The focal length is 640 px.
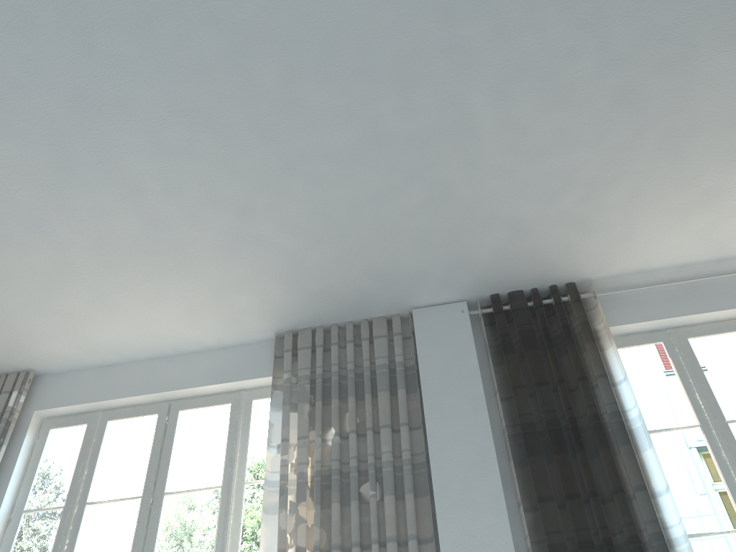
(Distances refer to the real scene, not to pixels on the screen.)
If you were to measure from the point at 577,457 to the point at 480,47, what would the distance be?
7.27 feet

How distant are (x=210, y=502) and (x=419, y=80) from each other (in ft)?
9.13

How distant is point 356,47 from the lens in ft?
9.73

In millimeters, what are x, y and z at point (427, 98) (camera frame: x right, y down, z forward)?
(296, -927, 3178)

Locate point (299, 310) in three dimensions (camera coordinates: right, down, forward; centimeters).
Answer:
(-47, 18, 435)

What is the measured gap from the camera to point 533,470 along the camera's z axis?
347 centimetres

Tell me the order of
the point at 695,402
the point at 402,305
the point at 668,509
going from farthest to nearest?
the point at 402,305 > the point at 695,402 > the point at 668,509

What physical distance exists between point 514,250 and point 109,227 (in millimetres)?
2451

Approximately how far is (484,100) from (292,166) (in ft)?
3.50

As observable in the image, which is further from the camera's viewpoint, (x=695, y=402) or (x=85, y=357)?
(x=85, y=357)

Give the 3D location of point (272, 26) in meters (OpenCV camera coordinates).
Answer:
(-0.43, -1.16, 2.87)

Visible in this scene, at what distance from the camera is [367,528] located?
3.52 meters

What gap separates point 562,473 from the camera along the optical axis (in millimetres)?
3426

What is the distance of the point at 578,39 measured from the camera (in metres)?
2.99

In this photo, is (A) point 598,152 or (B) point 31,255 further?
(B) point 31,255

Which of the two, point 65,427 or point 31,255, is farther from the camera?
point 65,427

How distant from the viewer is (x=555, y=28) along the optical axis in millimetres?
2938

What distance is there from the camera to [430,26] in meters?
2.91

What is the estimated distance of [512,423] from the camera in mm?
3798

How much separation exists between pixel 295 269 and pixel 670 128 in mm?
2292

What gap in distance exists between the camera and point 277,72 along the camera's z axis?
3.04m

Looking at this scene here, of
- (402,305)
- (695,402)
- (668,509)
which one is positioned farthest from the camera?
(402,305)

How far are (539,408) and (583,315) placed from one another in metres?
0.70
